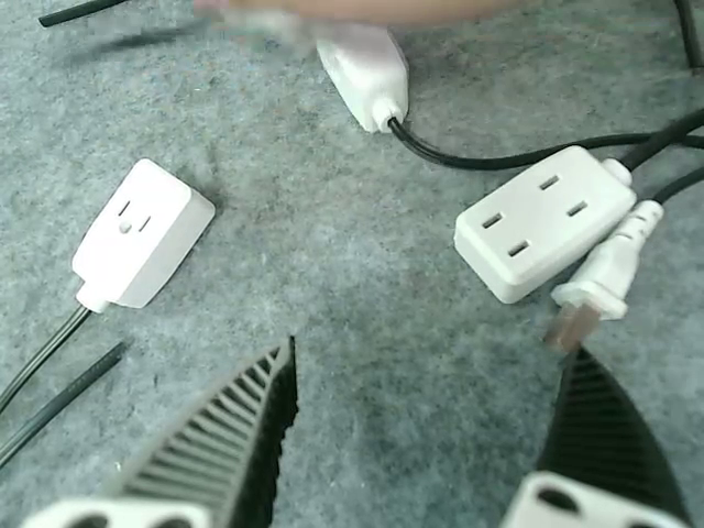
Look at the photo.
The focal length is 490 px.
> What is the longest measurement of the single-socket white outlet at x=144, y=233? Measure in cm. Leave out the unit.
5.1
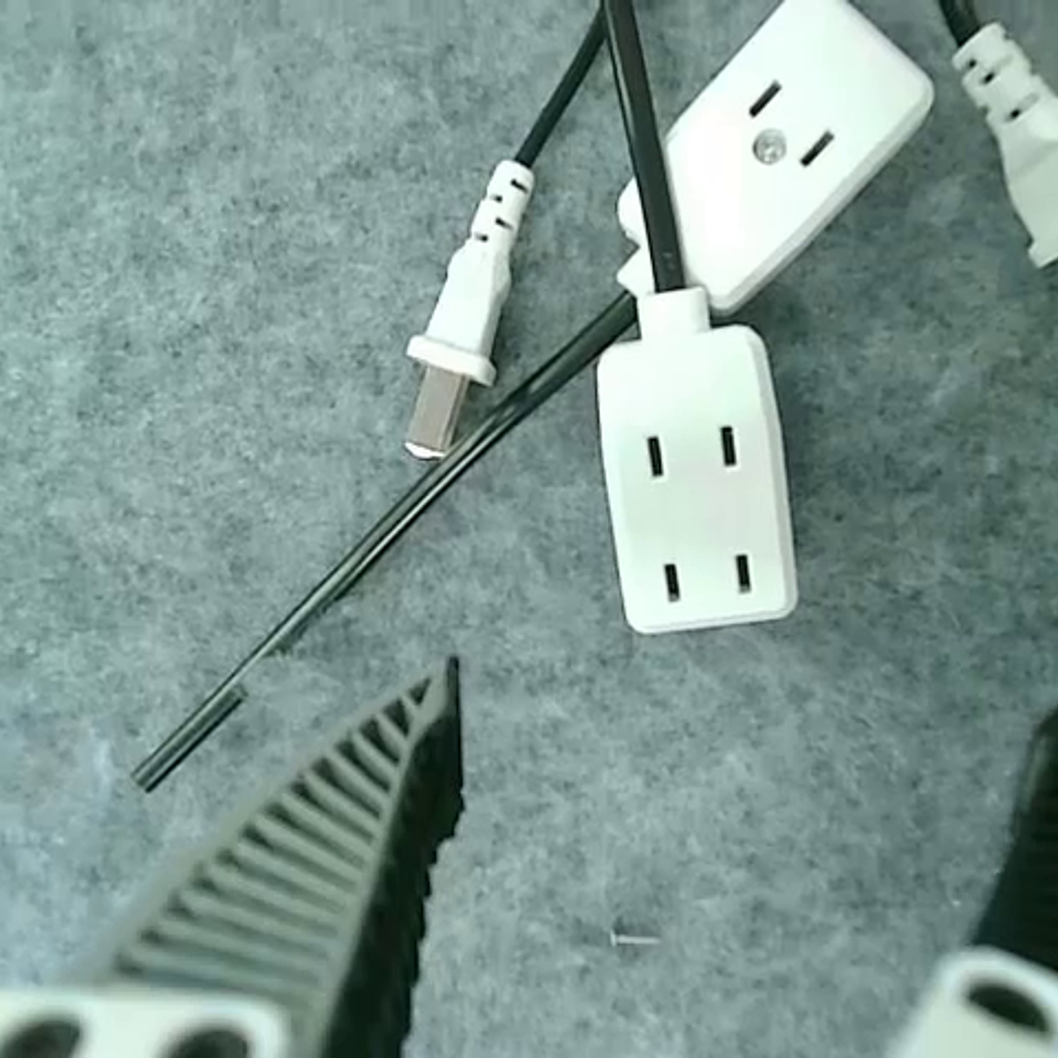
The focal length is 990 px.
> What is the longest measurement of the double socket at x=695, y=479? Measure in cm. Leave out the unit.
5.6
